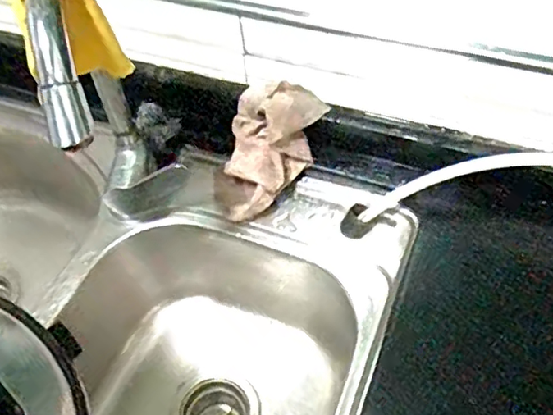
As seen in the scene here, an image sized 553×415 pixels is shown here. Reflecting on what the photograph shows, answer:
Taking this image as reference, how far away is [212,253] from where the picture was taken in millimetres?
765

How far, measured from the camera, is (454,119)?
59.8cm

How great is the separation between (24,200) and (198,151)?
14.72 inches

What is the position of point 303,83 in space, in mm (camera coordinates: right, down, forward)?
(30, -140, 620)

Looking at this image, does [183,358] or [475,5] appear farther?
[183,358]

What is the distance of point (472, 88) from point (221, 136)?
0.305 metres

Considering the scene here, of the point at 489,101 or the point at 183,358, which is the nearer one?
the point at 489,101

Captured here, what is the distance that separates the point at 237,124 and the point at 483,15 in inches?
11.32

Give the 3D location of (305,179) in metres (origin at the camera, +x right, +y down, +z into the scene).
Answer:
(0.033, -0.032, 0.631)

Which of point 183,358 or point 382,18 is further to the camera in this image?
point 183,358

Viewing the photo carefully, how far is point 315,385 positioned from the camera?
668mm

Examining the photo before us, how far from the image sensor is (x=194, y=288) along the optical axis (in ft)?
2.535

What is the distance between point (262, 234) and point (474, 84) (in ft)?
0.918

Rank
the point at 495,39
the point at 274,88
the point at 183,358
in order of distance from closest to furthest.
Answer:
1. the point at 495,39
2. the point at 274,88
3. the point at 183,358

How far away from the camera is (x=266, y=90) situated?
620 millimetres

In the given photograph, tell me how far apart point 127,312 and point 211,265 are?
129 millimetres

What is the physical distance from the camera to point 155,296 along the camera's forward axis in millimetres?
755

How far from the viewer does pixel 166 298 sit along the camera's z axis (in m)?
0.765

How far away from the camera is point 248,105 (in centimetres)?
62.6

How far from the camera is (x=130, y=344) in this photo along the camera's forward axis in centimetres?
71.1

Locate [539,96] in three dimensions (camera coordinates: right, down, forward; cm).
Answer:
(27.4, -11.6, 57.3)

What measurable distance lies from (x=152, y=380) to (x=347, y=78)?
451 mm

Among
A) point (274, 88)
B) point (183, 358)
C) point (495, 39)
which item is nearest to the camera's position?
point (495, 39)
